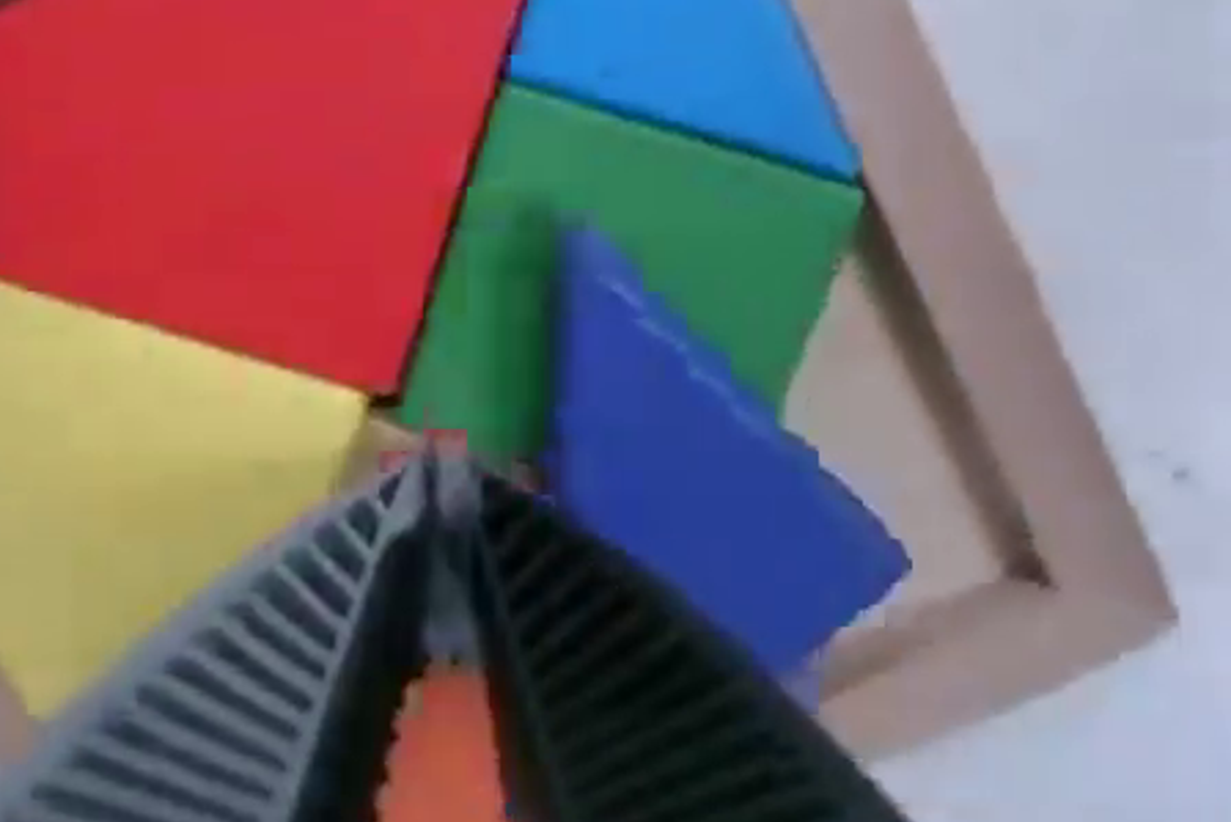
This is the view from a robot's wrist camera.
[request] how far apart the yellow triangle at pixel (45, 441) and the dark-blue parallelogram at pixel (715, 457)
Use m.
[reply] Looks like 0.064 m.
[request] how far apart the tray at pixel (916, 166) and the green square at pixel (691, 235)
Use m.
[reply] Looks like 0.021 m.
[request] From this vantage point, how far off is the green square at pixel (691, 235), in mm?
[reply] 112 mm from the camera.
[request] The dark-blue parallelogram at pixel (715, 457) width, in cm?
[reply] 1.9 cm or so.
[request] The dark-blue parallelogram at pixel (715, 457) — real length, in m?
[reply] It comes to about 0.037 m.
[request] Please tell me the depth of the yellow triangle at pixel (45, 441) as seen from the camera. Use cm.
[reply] Its depth is about 12.0 cm.
